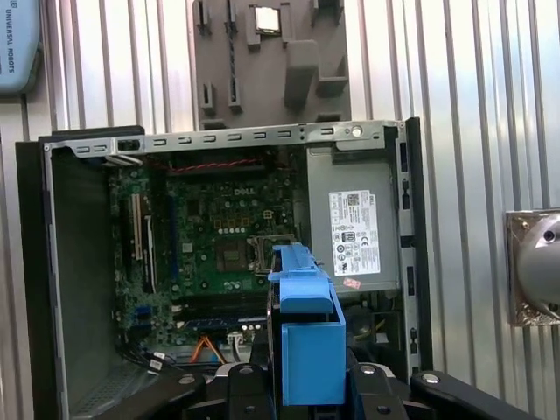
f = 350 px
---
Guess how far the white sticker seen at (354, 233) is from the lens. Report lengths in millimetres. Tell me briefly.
It's 321 mm away.
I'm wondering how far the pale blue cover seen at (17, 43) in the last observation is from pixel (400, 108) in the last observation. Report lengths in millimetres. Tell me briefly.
They're about 513 mm apart.
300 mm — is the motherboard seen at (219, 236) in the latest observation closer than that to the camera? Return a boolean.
False
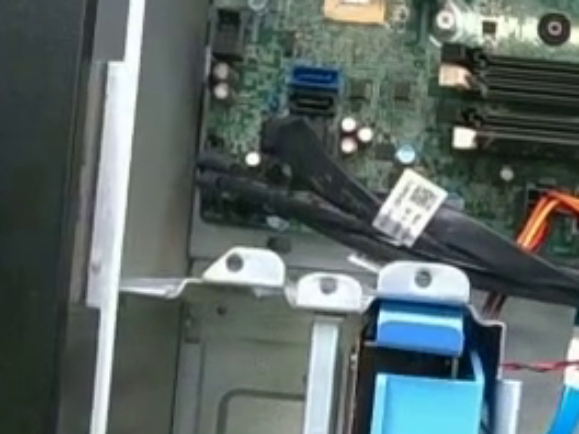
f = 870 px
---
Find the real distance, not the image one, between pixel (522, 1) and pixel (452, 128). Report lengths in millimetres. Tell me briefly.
They're about 53 mm apart.
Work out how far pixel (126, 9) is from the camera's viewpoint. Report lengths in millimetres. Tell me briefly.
Roughly 165 mm from the viewpoint.
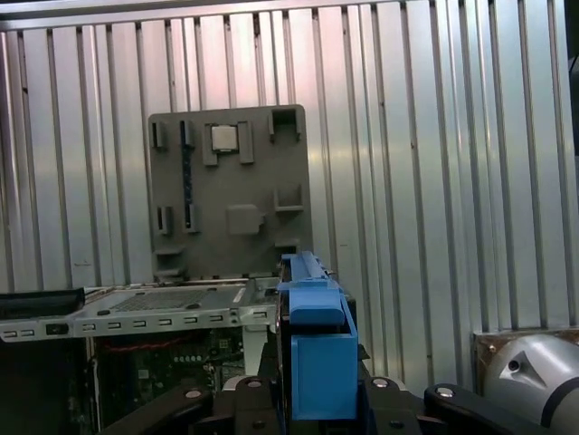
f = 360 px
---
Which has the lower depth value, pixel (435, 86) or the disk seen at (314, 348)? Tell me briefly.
The disk seen at (314, 348).
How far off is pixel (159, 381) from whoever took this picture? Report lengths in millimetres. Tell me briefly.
It's about 463 mm away.
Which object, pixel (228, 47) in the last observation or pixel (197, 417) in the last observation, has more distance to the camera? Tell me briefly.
Pixel (228, 47) in the last observation, by depth.
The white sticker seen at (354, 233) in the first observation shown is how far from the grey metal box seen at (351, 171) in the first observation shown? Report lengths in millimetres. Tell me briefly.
That's roughly 57 mm.
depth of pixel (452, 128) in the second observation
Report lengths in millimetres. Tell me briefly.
The depth is 301 mm.
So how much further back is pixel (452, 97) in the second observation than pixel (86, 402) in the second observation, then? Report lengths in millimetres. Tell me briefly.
Around 140 mm deeper.
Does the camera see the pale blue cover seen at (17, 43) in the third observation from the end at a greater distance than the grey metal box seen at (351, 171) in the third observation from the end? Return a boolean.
True
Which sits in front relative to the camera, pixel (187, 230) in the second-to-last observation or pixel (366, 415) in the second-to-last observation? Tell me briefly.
Pretty sure it's pixel (366, 415) in the second-to-last observation.
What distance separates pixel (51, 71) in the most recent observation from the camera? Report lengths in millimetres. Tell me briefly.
Maybe 483 mm.
